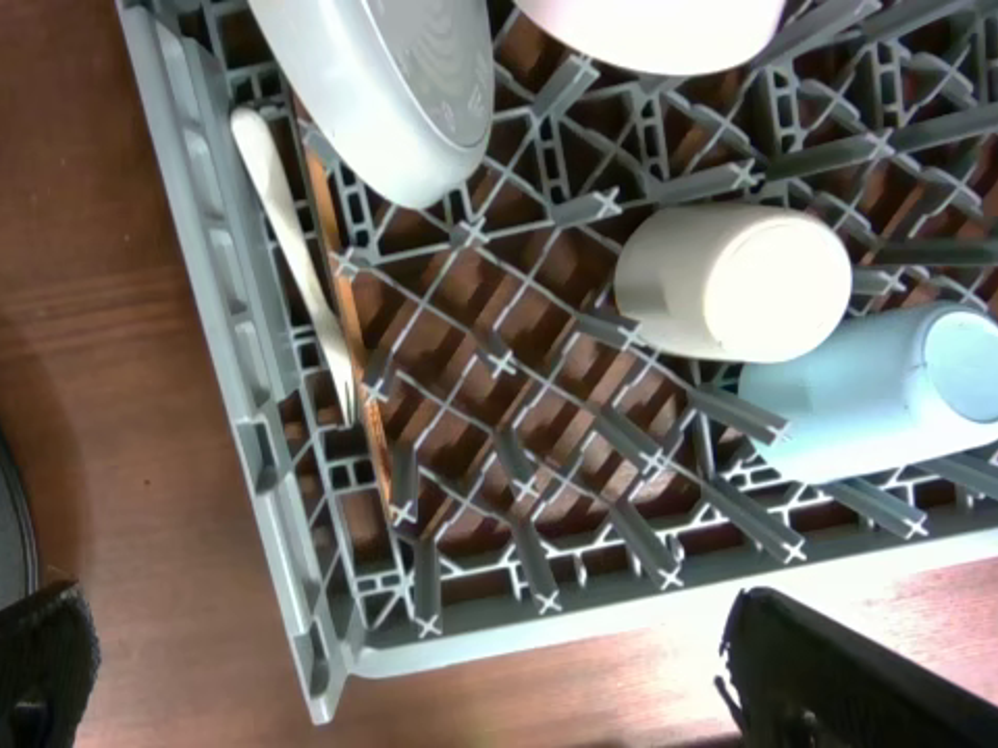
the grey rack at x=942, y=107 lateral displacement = right by 25.9cm
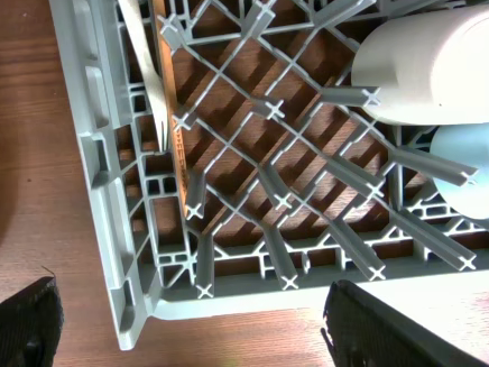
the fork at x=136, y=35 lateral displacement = left by 4.3cm
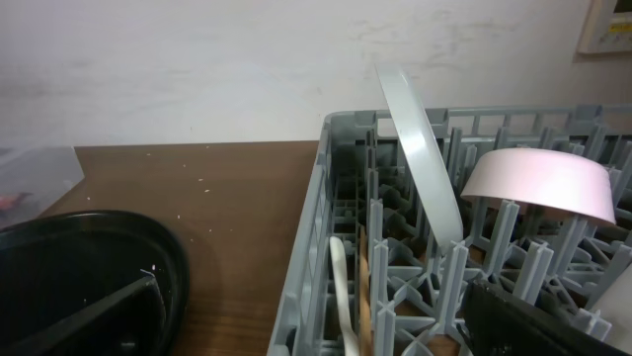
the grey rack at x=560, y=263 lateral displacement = right by 21.5cm
